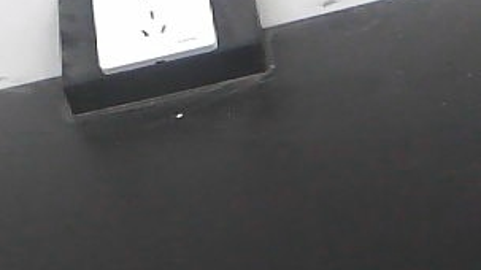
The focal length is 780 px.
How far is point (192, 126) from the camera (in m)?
0.526
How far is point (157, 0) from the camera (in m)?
0.586
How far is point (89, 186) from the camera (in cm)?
48.9
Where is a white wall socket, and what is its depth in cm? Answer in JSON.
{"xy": [151, 7], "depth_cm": 58.4}
